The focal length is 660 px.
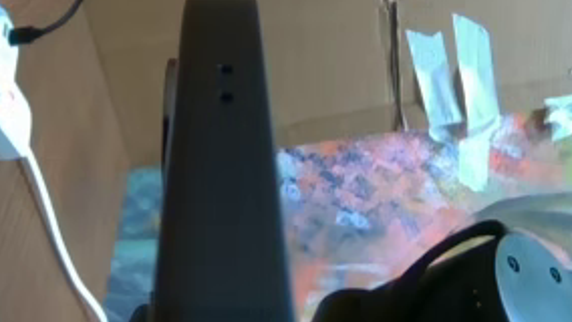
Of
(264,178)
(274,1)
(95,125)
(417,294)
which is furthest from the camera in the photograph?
(274,1)

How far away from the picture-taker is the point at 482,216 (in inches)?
47.81

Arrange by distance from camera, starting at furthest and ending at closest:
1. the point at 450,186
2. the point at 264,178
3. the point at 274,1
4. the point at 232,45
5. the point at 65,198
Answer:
the point at 450,186 → the point at 274,1 → the point at 65,198 → the point at 232,45 → the point at 264,178

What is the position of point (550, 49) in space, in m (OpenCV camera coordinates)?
(0.398, -0.171, 1.031)

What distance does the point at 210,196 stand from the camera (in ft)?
0.273

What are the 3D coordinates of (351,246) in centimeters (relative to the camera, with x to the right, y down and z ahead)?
(11.5, 15.4, 123.2)

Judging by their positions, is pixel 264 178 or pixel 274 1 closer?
pixel 264 178

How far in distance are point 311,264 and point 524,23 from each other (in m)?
0.560

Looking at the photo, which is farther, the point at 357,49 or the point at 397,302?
the point at 357,49

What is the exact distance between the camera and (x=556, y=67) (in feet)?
3.449

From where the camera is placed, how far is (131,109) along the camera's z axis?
1008 millimetres

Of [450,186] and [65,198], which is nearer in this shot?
[65,198]

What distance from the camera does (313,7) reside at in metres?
0.947

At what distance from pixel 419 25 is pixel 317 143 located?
25.2cm

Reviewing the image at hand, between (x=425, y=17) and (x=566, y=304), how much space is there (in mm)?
767

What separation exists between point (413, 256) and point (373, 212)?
0.136 m

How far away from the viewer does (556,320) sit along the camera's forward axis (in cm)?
25.3

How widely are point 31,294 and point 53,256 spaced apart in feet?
0.243

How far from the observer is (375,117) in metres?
1.067

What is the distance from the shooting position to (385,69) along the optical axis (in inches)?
40.09

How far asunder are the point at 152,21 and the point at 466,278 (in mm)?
770

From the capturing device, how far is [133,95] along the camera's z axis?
3.263 feet

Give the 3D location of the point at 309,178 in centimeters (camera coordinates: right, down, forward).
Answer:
(3.6, 2.7, 113.0)
